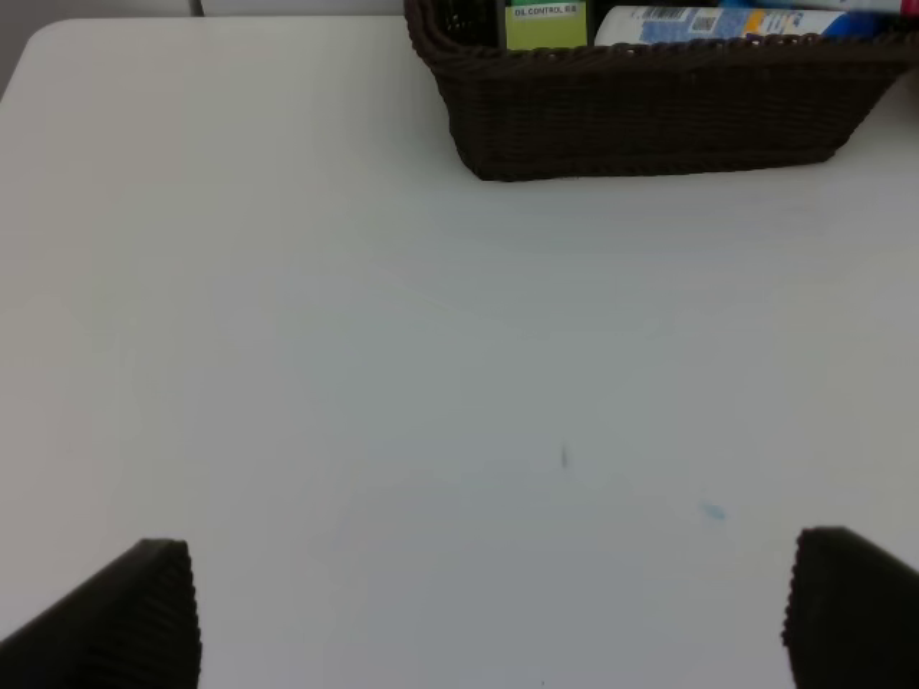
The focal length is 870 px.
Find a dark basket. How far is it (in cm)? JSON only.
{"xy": [744, 104], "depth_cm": 52.8}
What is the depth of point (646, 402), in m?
0.48
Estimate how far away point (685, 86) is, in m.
0.51
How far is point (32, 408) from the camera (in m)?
0.47
